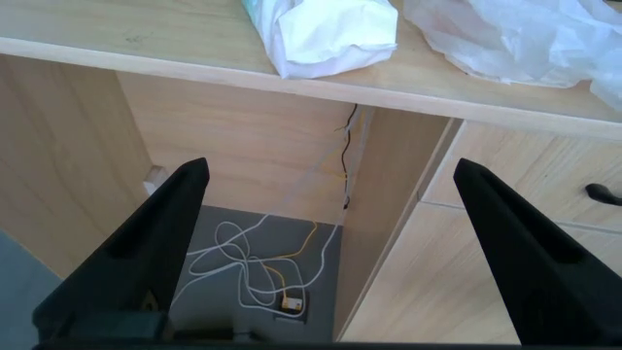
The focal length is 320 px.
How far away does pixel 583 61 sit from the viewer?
250 mm

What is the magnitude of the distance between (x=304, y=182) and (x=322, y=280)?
13.55 inches

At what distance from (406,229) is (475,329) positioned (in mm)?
392

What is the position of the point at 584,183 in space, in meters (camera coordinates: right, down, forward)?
(0.313, 0.000, 0.356)

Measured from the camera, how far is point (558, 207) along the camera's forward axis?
39.6cm

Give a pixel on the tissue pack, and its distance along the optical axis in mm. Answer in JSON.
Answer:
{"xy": [321, 35], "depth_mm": 267}

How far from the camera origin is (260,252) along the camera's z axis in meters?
1.14

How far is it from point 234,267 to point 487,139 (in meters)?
0.95

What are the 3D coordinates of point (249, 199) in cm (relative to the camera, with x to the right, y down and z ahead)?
(-21.9, 6.2, 116.9)

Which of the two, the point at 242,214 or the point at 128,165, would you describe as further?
the point at 242,214

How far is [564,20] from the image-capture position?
9.00 inches

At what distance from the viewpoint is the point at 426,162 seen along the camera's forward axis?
38.5 centimetres

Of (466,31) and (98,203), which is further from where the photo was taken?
(98,203)

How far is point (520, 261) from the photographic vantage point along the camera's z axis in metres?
0.09

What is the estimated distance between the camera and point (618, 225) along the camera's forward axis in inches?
16.22

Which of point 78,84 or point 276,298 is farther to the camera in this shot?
point 276,298

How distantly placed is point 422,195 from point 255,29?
0.28m

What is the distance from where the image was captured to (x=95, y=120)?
2.679ft
